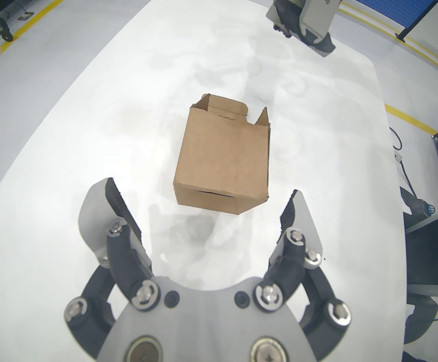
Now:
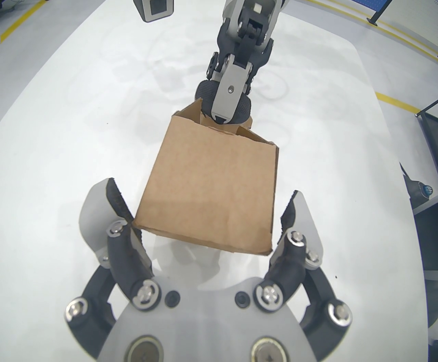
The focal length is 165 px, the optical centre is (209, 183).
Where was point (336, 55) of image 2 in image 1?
[354, 69]
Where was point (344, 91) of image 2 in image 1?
[356, 104]
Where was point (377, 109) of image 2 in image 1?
[386, 124]
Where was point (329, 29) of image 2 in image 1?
[355, 40]
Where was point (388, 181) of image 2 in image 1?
[384, 188]
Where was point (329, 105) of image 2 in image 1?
[340, 115]
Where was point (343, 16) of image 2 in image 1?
[371, 28]
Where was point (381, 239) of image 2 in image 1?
[370, 236]
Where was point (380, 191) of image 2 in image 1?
[375, 196]
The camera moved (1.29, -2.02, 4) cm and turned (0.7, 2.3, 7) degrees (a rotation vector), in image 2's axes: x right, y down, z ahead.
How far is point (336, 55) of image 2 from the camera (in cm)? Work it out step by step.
Match in image 1: (354, 69)
Lens distortion: too large to triangulate
Estimated depth ≈ 35.2 cm
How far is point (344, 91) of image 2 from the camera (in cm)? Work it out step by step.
Match in image 1: (356, 104)
Lens distortion: too large to triangulate
Estimated depth ≈ 30.3 cm
